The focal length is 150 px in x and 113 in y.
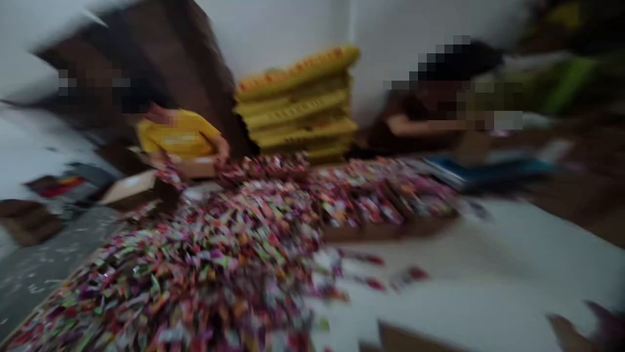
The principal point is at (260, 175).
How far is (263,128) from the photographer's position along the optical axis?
55.49 inches

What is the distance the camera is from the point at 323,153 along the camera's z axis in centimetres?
165.0

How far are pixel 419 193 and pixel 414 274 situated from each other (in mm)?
328

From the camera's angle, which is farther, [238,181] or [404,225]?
[238,181]

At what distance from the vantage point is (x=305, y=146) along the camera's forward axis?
5.207 feet

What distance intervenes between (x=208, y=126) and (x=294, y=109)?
0.730 meters

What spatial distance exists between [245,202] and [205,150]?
615mm

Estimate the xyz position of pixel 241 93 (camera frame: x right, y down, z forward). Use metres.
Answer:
(-0.150, -0.862, 1.210)

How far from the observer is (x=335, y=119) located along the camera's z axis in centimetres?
138.4

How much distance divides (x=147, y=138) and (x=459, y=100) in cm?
150.3

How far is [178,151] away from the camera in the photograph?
1.005 m

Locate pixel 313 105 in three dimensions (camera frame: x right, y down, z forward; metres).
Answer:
(0.423, -0.745, 1.224)

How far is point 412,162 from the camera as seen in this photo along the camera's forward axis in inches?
33.09

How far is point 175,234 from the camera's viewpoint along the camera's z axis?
0.643 meters

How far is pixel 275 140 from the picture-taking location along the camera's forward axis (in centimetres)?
149.0

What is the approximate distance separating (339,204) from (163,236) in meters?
0.738

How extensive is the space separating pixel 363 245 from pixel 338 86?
138.8 centimetres

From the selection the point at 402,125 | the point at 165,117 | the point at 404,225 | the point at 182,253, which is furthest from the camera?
the point at 165,117

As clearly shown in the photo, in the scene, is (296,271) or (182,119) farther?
(182,119)

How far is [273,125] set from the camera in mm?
1357

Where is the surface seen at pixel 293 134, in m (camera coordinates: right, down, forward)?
(0.312, -0.516, 1.434)

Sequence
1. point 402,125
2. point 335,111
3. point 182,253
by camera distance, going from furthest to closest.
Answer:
point 335,111
point 402,125
point 182,253

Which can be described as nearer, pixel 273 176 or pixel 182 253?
pixel 182 253
